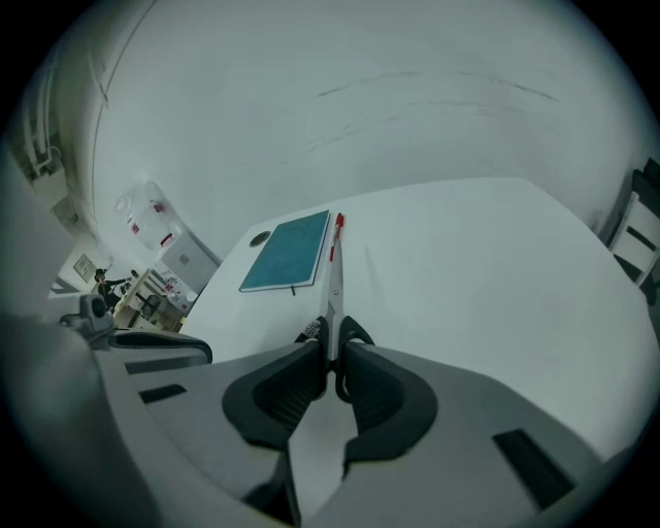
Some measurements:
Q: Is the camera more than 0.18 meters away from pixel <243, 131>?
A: yes
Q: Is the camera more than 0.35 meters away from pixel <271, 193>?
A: yes
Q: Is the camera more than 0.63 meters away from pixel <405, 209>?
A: no
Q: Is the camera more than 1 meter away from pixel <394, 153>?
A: no
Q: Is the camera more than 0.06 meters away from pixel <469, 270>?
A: yes
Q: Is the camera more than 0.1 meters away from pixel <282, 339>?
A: yes
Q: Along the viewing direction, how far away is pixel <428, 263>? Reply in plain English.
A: Depth: 0.187 meters.
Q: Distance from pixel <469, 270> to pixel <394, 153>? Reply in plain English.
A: Around 0.501 meters.
